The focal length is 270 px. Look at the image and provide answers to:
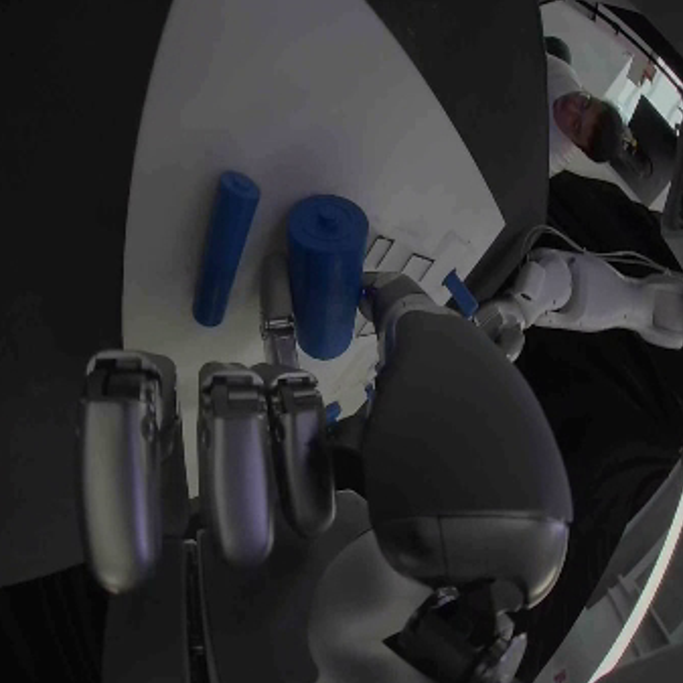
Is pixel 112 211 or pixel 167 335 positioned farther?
pixel 167 335

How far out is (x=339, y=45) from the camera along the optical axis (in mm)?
73

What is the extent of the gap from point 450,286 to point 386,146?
0.189 m

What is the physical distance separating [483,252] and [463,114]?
23.1 cm

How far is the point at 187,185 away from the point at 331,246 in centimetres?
5.4

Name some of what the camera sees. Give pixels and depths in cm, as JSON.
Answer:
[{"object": "thinner blue rod", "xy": [223, 246], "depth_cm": 8.6}, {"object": "thick blue cylinder", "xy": [325, 270], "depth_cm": 10.3}]

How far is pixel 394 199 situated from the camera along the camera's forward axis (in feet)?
0.488

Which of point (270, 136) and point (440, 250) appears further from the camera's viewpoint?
point (440, 250)

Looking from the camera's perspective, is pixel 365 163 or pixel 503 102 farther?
pixel 503 102

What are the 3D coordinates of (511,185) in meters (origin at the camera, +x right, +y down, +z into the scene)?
(0.189, -0.137, 0.250)

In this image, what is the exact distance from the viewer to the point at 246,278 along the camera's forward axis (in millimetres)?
121

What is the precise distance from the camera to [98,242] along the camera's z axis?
68mm

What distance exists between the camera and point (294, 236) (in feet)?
0.322

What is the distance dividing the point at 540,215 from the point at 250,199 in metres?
0.582

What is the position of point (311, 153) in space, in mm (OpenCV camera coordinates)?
(-12, -59, 97)

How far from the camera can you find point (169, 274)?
0.304 ft

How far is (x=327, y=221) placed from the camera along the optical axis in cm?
10.0

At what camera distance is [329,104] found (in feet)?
0.286
